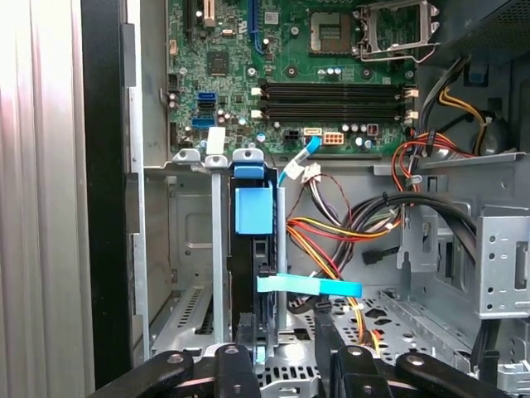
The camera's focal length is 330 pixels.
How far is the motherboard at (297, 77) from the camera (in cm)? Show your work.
Physical size ≈ 23.9 cm
Opposite edges: (168, 76), (414, 78)
Apparent size = sqrt((414 - 168)^2 + (78 - 76)^2) = 246 px
Depth = focal length * physical size / apparent size = 330 * 23.9 / 246 = 32.1 cm
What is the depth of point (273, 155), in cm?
32.8
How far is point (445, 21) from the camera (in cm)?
28.6
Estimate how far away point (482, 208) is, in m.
0.233
